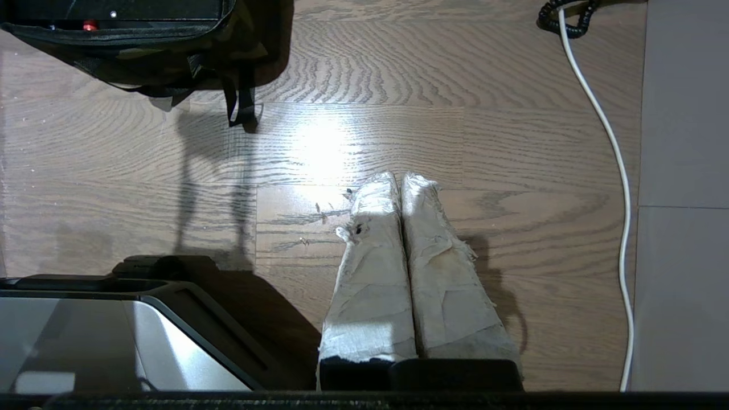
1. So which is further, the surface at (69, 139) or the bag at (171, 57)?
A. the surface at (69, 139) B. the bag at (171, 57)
A
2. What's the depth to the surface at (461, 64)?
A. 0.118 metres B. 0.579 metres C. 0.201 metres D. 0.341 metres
B
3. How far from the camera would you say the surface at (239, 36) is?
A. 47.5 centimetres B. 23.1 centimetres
A
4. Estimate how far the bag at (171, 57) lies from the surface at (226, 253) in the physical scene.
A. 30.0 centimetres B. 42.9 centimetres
A
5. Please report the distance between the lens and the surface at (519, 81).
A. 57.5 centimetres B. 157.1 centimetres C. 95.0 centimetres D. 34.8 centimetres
A
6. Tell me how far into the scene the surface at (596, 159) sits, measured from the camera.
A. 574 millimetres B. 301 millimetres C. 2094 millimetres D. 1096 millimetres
A
